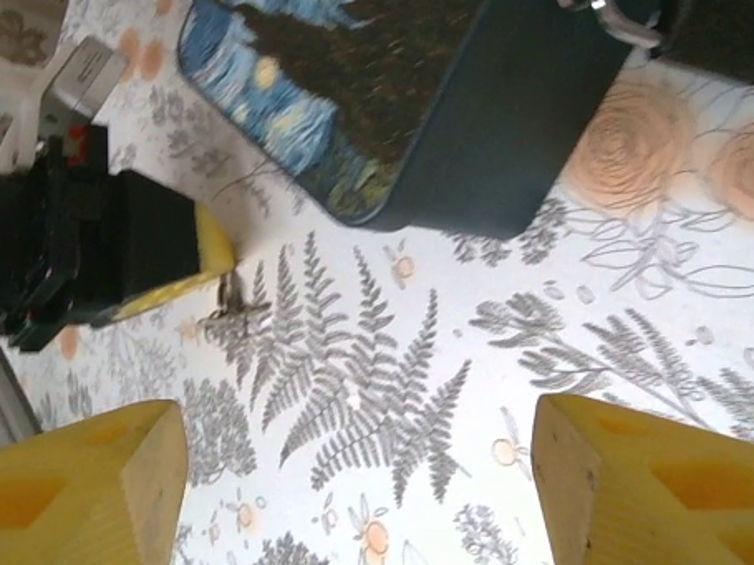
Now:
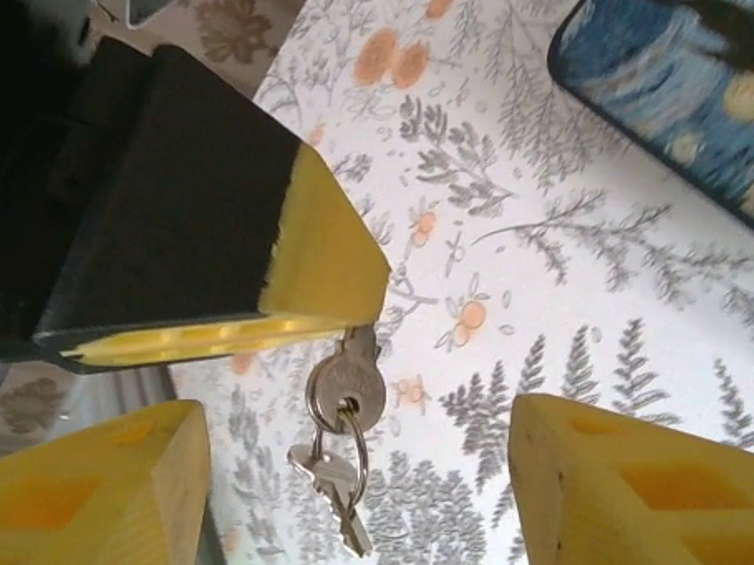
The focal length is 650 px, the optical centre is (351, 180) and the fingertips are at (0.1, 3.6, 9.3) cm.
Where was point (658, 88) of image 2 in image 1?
[227, 73]
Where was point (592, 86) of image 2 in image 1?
[198, 77]
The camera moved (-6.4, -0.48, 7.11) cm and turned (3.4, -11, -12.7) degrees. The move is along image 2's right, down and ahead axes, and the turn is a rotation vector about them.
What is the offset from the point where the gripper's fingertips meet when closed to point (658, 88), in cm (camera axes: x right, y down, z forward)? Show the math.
Same point in image 1: (227, 73)
Lens distortion: small
Corrected for the turn = (227, 73) rotated by (-3.4, 11, 12.7) degrees = (374, 103)
Disparity in x = 374 − 658 = -284 px
Pixels from centre = 374 − 351 = 23 px
Depth = (focal length × move right − pixels from centre × move ahead) / disparity = (650 × (-6.4) − 23 × 7.11) / (-284) = (-4160 − 163.53) / (-284) = -4323.53 / (-284) = 15.2 cm
Right of the camera = (x − centre x) × depth / focal length = (658 − 351) × 15.2 / 650 = 7.2 cm
Down from the camera = (y − centre y) × depth / focal length = (88 − 180) × 15.2 / 650 = -2.2 cm
From the fingertips = (right, down, depth) − fingertips = (7.2, -2.2, 15.2) − (0.1, 3.6, 9.3) = (7.1, -5.8, 5.9) cm
Would closing now pinch that exact spot? no
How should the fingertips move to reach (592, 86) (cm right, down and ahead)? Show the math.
Same point in image 1: (198, 77)
Lens distortion: small
Corrected for the turn = (198, 77) rotated by (-3.4, 11, 12.7) degrees = (346, 101)
Disparity in x = 346 − 592 = -246 px
Pixels from centre = 346 − 351 = -5 px
Depth = (focal length × move right − pixels from centre × move ahead) / disparity = (650 × (-6.4) − (-5) × 7.11) / (-246) = (-4160 − (-35.55)) / (-246) = -4124.45 / (-246) = 16.8 cm
Right of the camera = (x − centre x) × depth / focal length = (592 − 351) × 16.8 / 650 = 6.2 cm
Down from the camera = (y − centre y) × depth / focal length = (86 − 180) × 16.8 / 650 = -2.4 cm
From the fingertips = (right, down, depth) − fingertips = (6.2, -2.4, 16.8) − (0.1, 3.6, 9.3) = (6.1, -6.0, 7.5) cm
Would closing now pinch that exact spot? no
